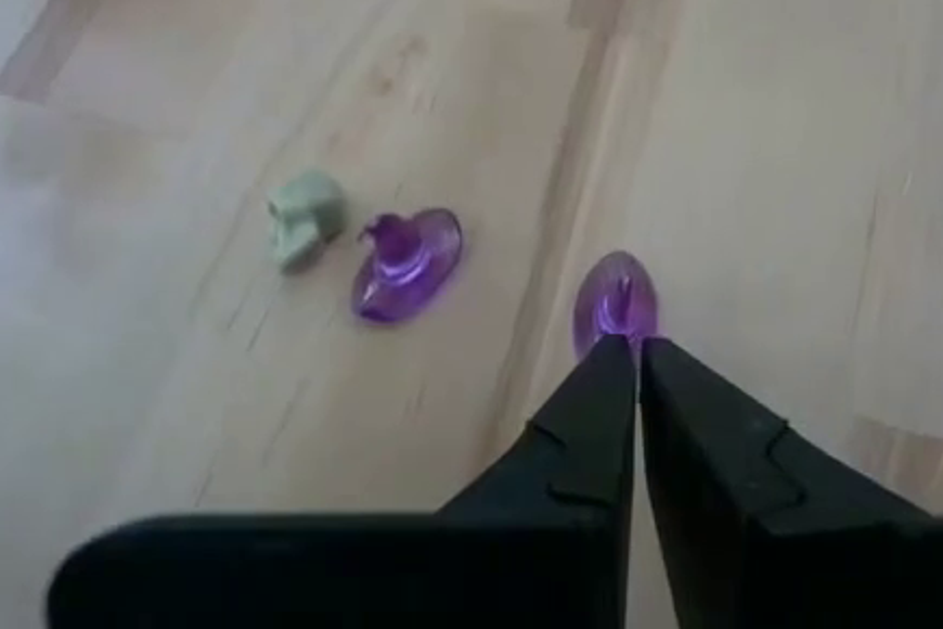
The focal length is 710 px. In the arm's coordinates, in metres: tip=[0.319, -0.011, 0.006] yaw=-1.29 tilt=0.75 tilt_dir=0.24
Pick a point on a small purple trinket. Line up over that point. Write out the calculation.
Small purple trinket: pixel (614, 302)
Where the gripper would land: (630, 385)
Gap right in the picture: about -0.002 m
Gap up in the picture: about 0.015 m
Picture right, in the arm's axes = (cos(yaw), sin(yaw)) = (cos(-1.29), sin(-1.29)) = (0.277, -0.961)
Picture up, in the arm's axes = (-sin(yaw), cos(yaw)) = (0.961, 0.277)
Move = gap right * picture right + gap up * picture up = -0.002 * (0.277, -0.961) + 0.015 * (0.961, 0.277) = (0.014, 0.006) m
Goal = tip + move = (0.319, -0.011) + (0.014, 0.006) = (0.333, -0.005) m
Distance to move = sqrt(0.014^2 + 0.006^2) = 0.015 m
Already lined up (within 0.02 m)? 0.015 < 0.02, so yes
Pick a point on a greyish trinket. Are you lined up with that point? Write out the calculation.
Greyish trinket: pixel (308, 220)
Where the gripper would land: (630, 385)
Gap right in the picture: about -0.056 m
Gap up in the picture: about 0.027 m
Picture right, in the arm's axes = (cos(yaw), sin(yaw)) = (cos(-1.29), sin(-1.29)) = (0.277, -0.961)
Picture up, in the arm's axes = (-sin(yaw), cos(yaw)) = (0.961, 0.277)
Move = gap right * picture right + gap up * picture up = -0.056 * (0.277, -0.961) + 0.027 * (0.961, 0.277) = (0.010, 0.061) m
Goal = tip + move = (0.319, -0.011) + (0.010, 0.061) = (0.329, 0.050) m
Distance to move = sqrt(0.010^2 + 0.061^2) = 0.062 m
Lined up (within 0.02 m)? 0.062 >= 0.02, so no
